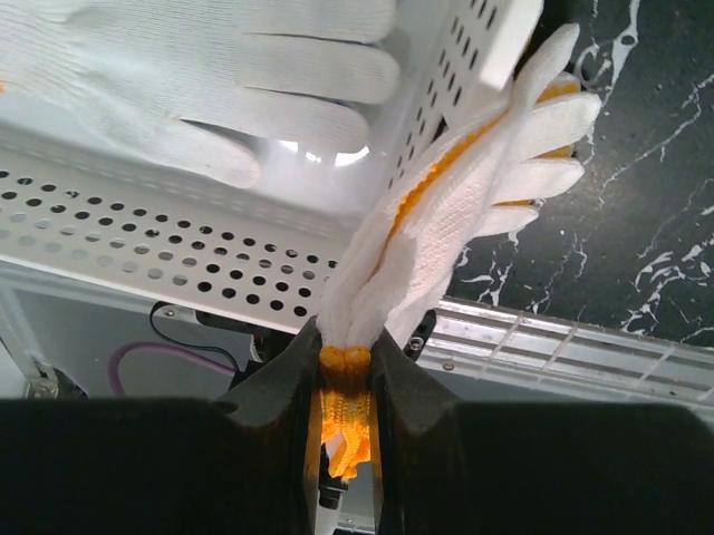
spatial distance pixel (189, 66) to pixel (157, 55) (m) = 0.017
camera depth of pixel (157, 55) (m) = 0.235
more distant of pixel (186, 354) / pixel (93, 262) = pixel (186, 354)
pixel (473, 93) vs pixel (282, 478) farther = pixel (473, 93)
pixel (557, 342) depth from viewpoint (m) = 0.377
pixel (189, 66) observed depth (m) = 0.237
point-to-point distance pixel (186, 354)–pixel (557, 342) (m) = 0.345
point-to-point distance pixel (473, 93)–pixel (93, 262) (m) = 0.226
